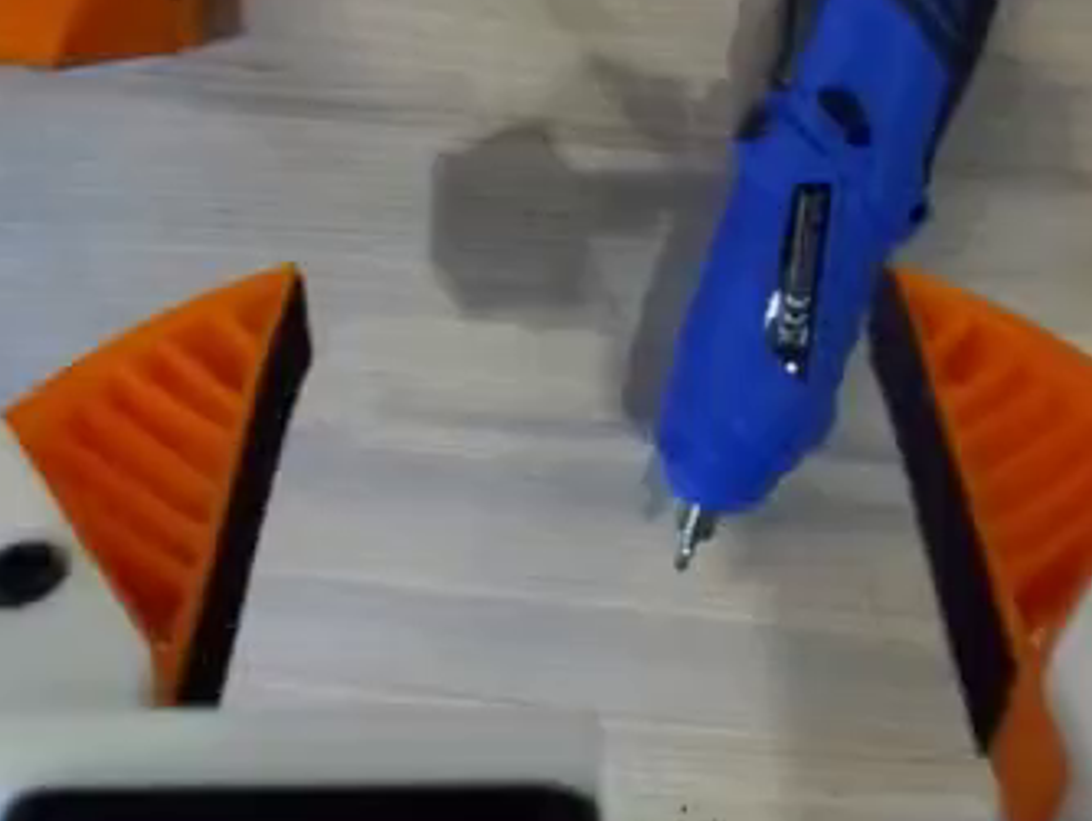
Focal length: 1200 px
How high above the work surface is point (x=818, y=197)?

4.2cm

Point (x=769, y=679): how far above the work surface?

0.0cm

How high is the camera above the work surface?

34.3cm

